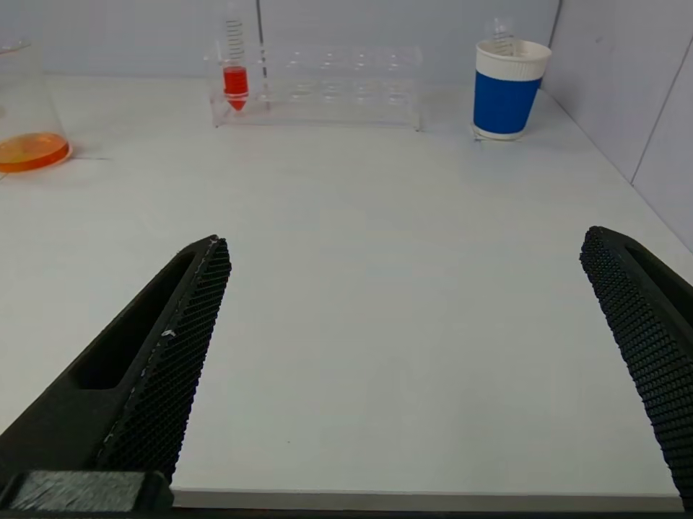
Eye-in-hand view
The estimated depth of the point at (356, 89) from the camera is 21.6in.
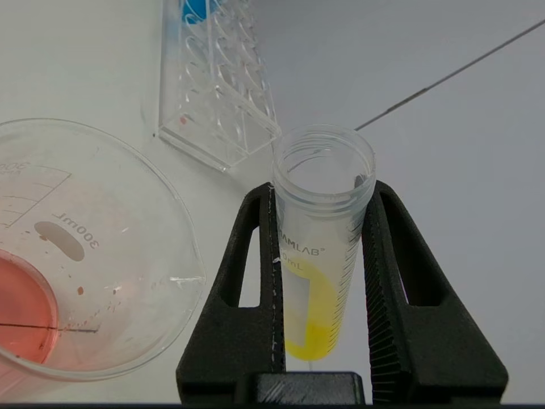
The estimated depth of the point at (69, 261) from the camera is 7.1in.
